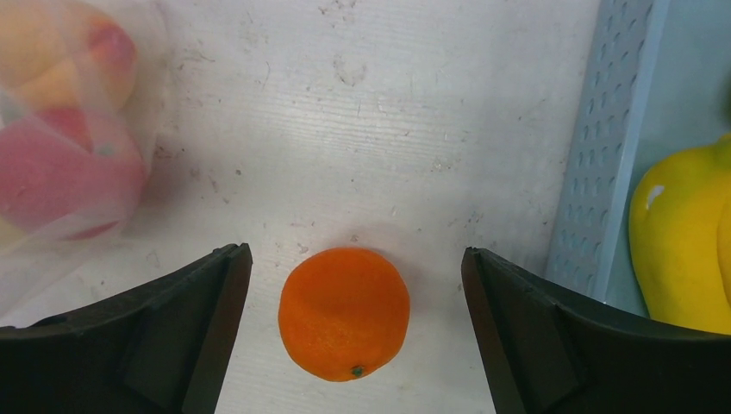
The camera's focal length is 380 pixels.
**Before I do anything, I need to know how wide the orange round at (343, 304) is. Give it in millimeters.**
71 millimeters

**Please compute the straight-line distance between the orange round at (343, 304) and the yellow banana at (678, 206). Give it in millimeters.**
174 millimeters

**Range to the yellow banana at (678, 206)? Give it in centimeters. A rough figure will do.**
18 centimeters

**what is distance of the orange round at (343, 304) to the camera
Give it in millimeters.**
193 millimeters

